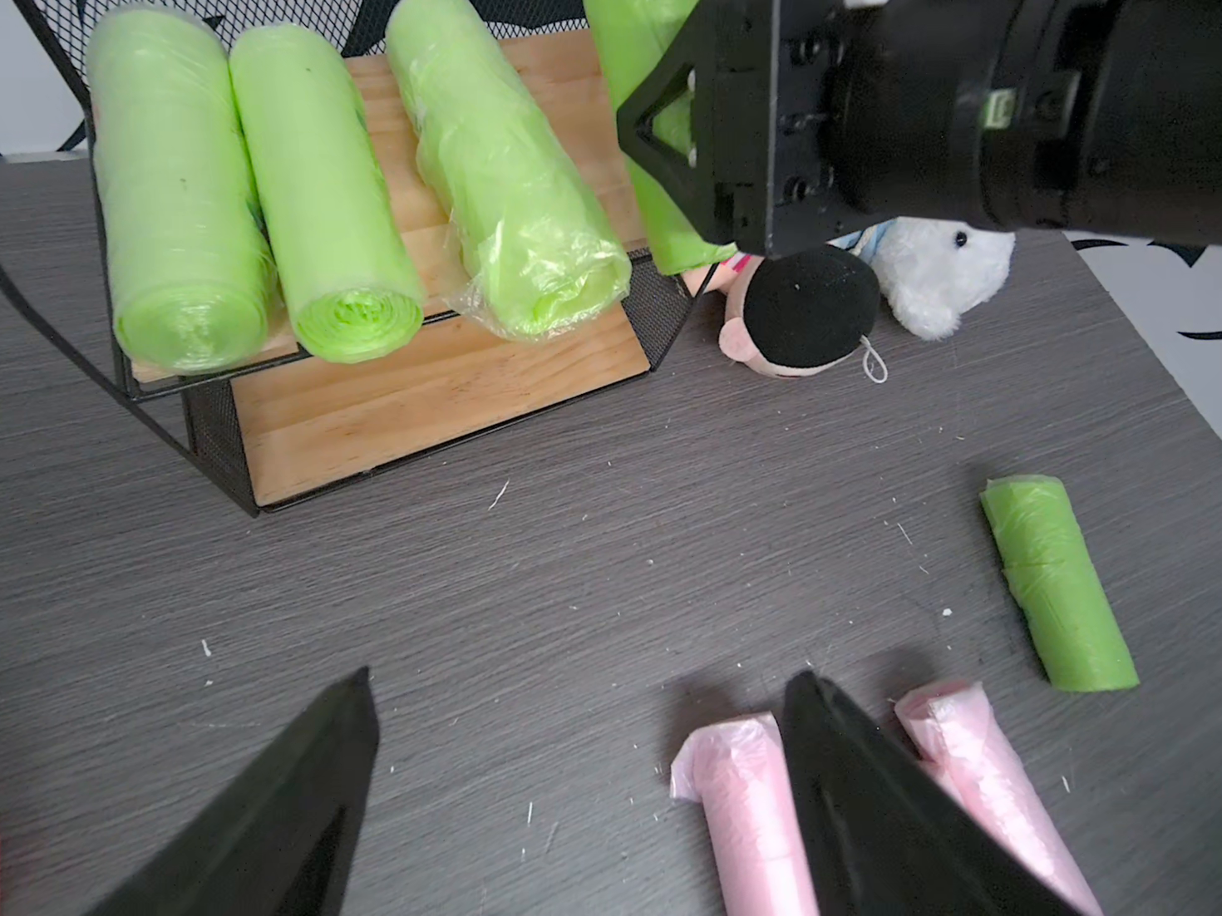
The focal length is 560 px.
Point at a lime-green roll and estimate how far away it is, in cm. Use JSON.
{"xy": [185, 245], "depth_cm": 18.6}
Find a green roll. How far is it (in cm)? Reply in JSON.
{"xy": [1050, 574], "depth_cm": 39.2}
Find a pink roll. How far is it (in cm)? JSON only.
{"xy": [729, 768], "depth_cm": 30.3}
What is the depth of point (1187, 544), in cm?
46.7
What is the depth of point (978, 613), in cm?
41.0
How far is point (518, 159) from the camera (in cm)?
22.7
